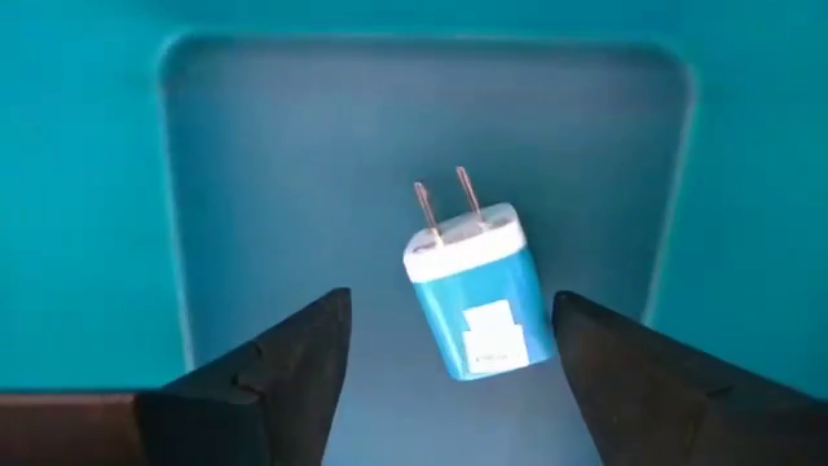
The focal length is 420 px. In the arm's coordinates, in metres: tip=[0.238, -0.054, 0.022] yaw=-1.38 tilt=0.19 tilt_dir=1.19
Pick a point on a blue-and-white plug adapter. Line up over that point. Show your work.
Blue-and-white plug adapter: at (472, 291)
Where the gripper would land: (454, 306)
Error right in the image ≈ 0.006 m
Error up in the image ≈ 0.008 m
Image right, in the arm's axes = (cos(yaw), sin(yaw)) = (cos(-1.38), sin(-1.38)) = (0.190, -0.982)
Image up, in the arm's axes = (-sin(yaw), cos(yaw)) = (0.982, 0.190)
Move = error right · image right + error up · image up = 0.006 · (0.190, -0.982) + 0.008 · (0.982, 0.190) = (0.009, -0.004) m
Target = tip + move = (0.238, -0.054) + (0.009, -0.004) = (0.247, -0.058) m
Length of the move = √(0.009² + (-0.004)²) = 0.010 m
Already lined up (within 0.02 m)? 0.010 < 0.02, so yes
